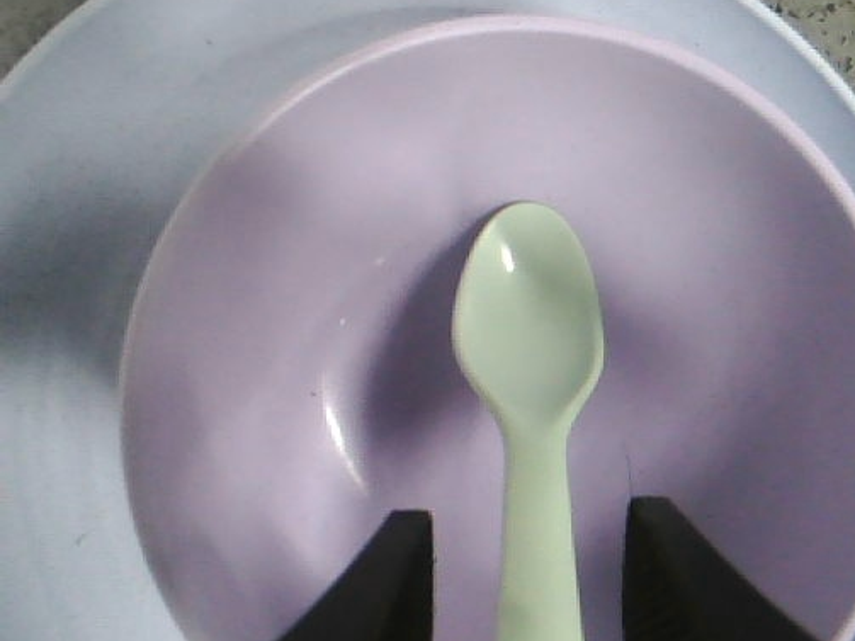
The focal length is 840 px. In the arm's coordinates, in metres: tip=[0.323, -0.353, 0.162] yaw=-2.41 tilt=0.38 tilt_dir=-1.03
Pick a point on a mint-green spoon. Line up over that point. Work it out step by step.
Mint-green spoon: pixel (529, 340)
Spot straight below the gripper: (513, 514)
Error right in the picture ≈ 0.005 m
Error up in the picture ≈ 0.031 m
Picture right, in the arm's axes = (cos(yaw), sin(yaw)) = (cos(-2.41), sin(-2.41)) = (-0.744, -0.668)
Picture up, in the arm's axes = (-sin(yaw), cos(yaw)) = (0.668, -0.744)
Move = error right · picture right + error up · picture up = 0.005 · (-0.744, -0.668) + 0.031 · (0.668, -0.744) = (0.017, -0.026) m
New position = tip + move = (0.323, -0.353) + (0.017, -0.026) = (0.340, -0.379) m
Length of the move = √(0.017² + (-0.026)²) = 0.031 m
Lined up to begin with (within 0.02 m)? 0.031 ≥ 0.02, so no
